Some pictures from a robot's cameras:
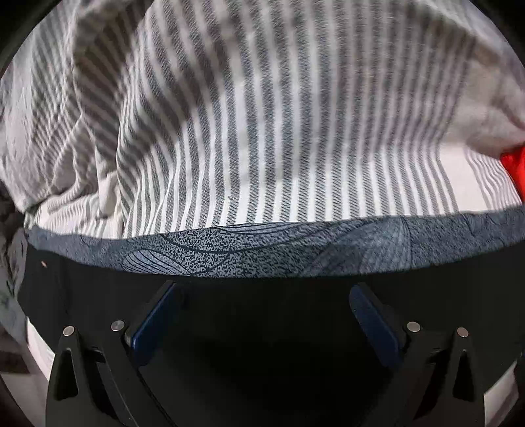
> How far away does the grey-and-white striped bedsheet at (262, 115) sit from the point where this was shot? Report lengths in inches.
5.1
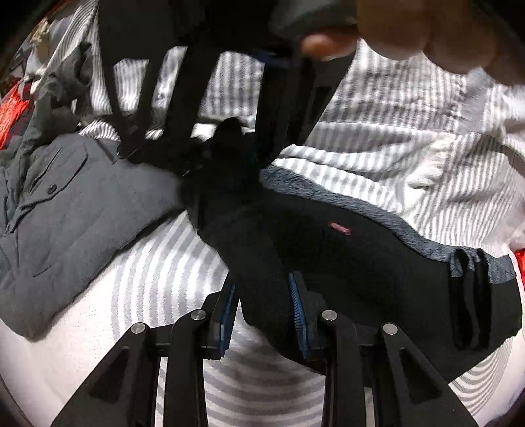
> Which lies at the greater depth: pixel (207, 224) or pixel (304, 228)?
pixel (304, 228)
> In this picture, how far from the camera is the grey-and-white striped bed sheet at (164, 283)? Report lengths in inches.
6.1
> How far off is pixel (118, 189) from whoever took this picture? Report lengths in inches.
7.6
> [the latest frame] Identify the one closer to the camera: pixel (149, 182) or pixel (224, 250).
pixel (224, 250)
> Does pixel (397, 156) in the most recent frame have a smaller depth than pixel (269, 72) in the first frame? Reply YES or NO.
NO
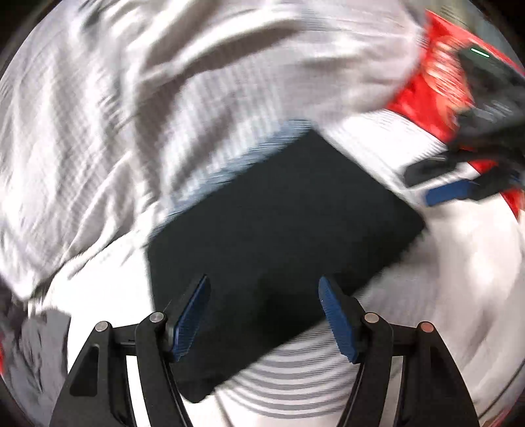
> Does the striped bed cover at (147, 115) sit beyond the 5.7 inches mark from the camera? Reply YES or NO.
YES
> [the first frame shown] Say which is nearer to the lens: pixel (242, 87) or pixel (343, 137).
pixel (242, 87)
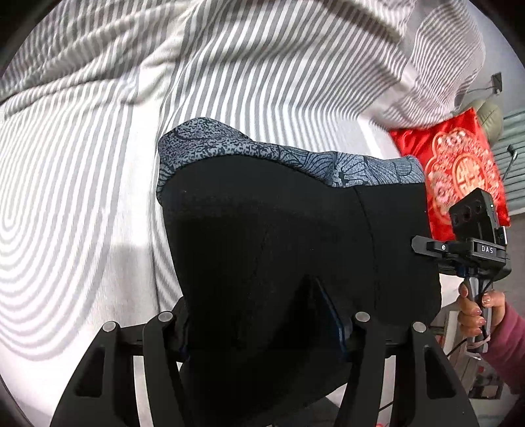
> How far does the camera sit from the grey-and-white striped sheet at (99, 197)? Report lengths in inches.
6.0
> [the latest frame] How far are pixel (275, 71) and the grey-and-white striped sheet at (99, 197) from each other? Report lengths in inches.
11.1
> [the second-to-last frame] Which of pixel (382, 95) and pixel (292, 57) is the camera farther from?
pixel (382, 95)
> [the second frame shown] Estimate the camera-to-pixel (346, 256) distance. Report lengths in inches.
6.6
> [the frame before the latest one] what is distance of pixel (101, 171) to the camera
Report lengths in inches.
9.4
